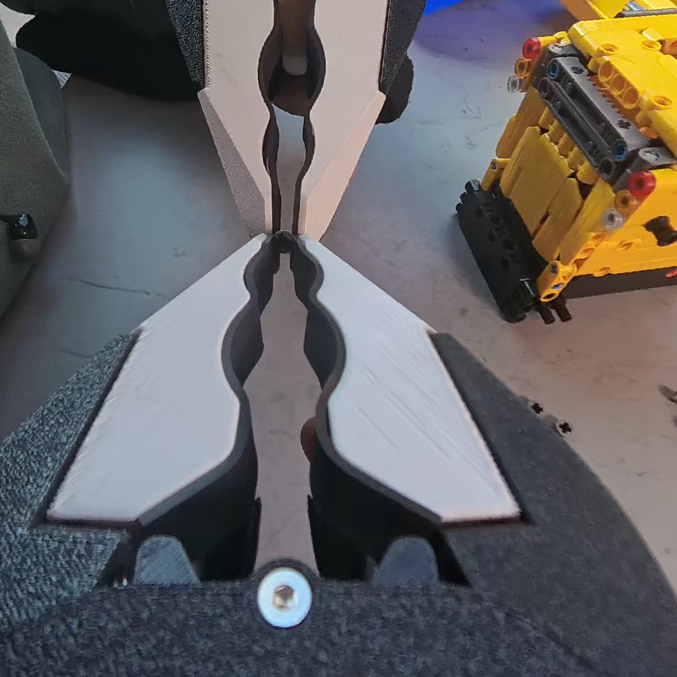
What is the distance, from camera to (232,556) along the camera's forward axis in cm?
17.6

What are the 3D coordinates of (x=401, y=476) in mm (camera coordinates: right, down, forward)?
(8, 19, 72)

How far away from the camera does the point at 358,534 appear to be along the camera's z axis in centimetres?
7.9

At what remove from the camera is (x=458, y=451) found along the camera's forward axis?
77 millimetres

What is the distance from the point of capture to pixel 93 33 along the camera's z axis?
30.2 centimetres

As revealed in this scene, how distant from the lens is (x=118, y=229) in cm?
24.0

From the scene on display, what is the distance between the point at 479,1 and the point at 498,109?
6.12 inches

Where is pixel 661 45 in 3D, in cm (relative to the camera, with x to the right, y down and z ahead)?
(12.0, -11.2, 18.4)

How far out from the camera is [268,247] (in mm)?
122

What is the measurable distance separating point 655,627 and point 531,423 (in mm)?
28

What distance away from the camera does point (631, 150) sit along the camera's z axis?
162 millimetres

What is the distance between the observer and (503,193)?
0.237m

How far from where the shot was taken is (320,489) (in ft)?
0.265

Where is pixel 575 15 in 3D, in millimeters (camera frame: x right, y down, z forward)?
(184, -258, 376)
